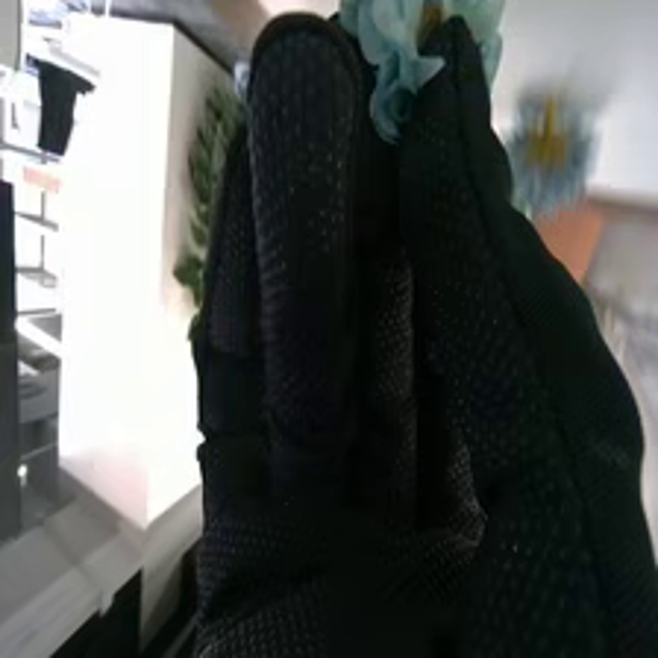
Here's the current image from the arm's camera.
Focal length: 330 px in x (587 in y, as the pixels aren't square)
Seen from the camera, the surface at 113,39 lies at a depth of 2.36 m.
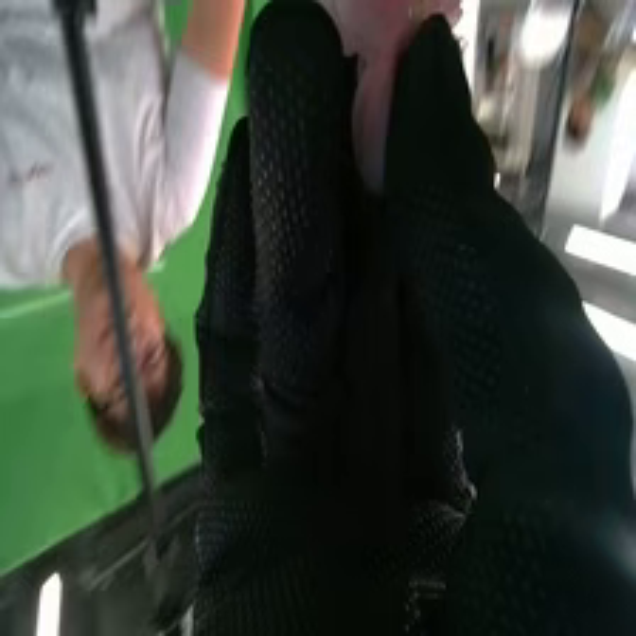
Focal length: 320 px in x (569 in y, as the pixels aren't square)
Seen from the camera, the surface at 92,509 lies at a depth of 1.45 m.
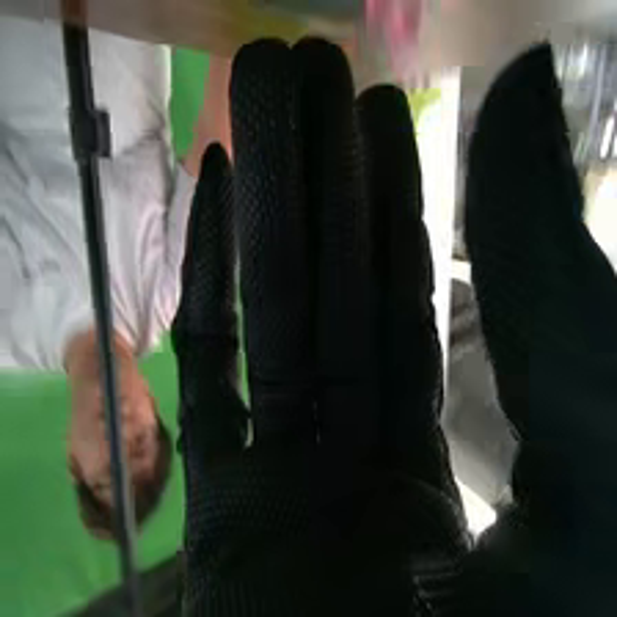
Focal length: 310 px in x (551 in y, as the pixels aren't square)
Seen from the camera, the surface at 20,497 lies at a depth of 1.21 m.
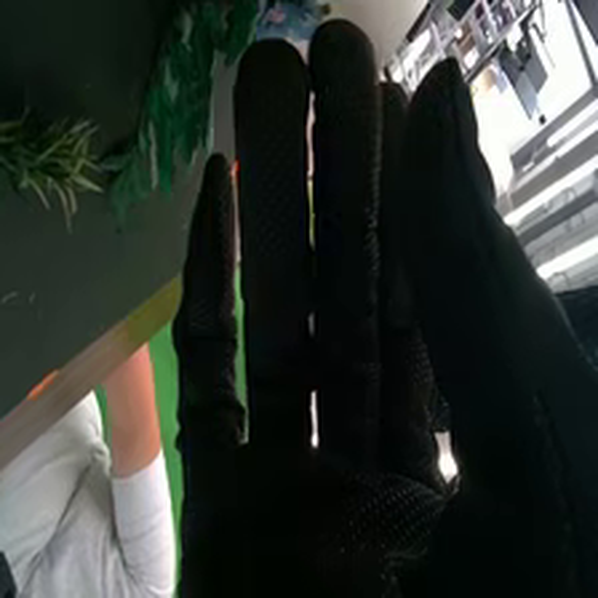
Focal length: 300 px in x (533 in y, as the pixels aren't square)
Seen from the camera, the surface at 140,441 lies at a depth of 0.51 m.
